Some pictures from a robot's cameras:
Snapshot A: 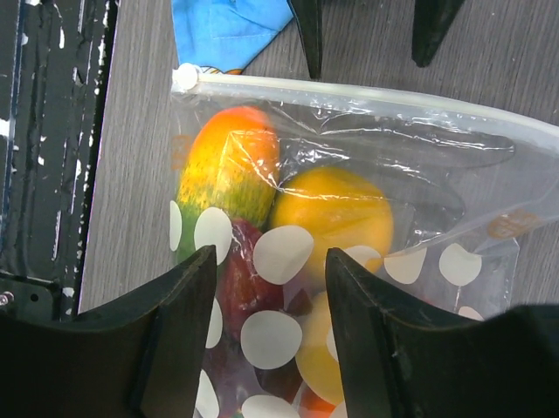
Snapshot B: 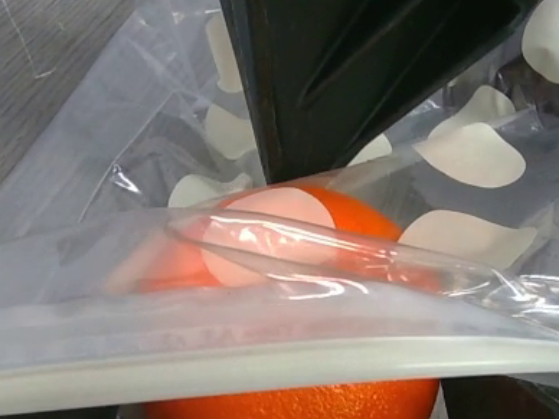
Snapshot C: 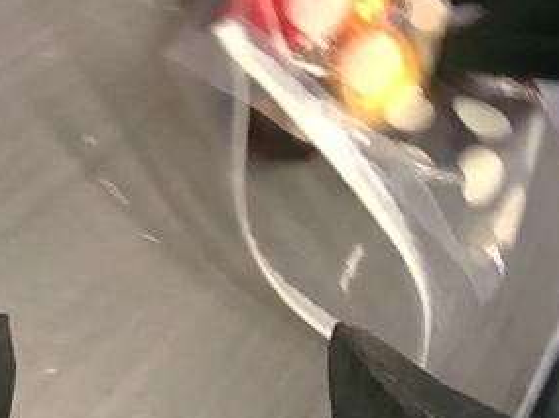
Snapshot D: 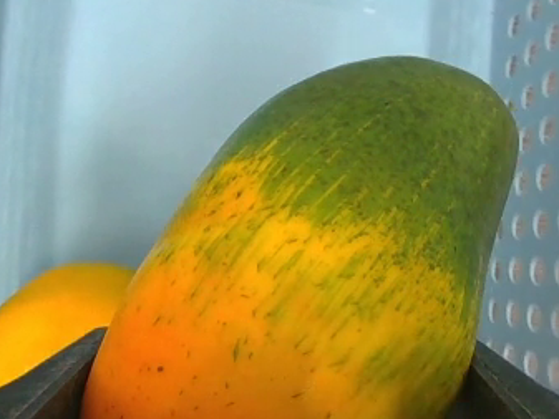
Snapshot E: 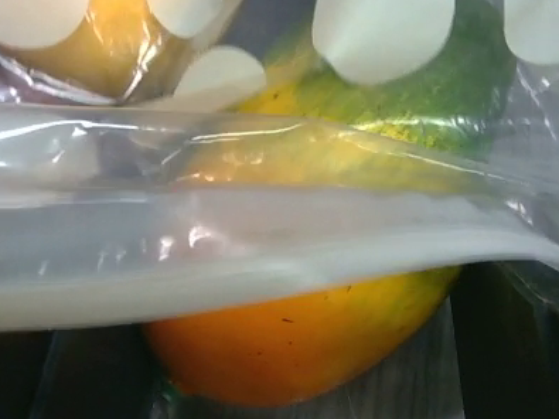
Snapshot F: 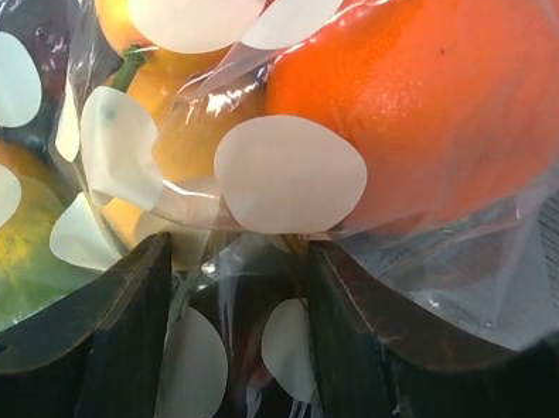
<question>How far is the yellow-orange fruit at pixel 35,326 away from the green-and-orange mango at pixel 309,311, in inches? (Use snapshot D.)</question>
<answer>Close to 5.0 in.</answer>
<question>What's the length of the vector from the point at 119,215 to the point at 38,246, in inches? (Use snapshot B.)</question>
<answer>Straight line: 1.0 in.</answer>
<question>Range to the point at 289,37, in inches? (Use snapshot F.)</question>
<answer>The point at 289,37 sits about 3.9 in away.</answer>
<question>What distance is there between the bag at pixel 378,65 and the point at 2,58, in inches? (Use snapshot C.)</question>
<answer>About 7.0 in, straight-line.</answer>
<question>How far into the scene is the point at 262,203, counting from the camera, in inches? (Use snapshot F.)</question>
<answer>The point at 262,203 sits about 4.3 in away.</answer>
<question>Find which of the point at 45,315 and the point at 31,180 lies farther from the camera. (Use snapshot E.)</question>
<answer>The point at 31,180.</answer>
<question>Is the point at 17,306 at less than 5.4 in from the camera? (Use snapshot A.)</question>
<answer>No.</answer>
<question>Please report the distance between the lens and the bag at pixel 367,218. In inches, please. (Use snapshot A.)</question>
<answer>It's 6.9 in away.</answer>
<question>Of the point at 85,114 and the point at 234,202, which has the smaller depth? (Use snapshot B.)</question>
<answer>That's the point at 234,202.</answer>
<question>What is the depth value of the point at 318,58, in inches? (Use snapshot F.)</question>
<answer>The depth is 3.9 in.</answer>
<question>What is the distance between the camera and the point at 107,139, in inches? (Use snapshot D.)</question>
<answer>Looks like 10.2 in.</answer>
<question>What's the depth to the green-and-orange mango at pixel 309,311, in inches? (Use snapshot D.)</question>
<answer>Somewhere near 3.7 in.</answer>
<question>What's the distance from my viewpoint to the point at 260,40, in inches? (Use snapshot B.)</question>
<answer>It's about 4.6 in away.</answer>
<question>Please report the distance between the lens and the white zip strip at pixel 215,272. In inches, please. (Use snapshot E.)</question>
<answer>It's 3.4 in away.</answer>
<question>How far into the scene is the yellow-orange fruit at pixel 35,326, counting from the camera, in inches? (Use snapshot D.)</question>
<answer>The yellow-orange fruit at pixel 35,326 sits about 7.6 in away.</answer>
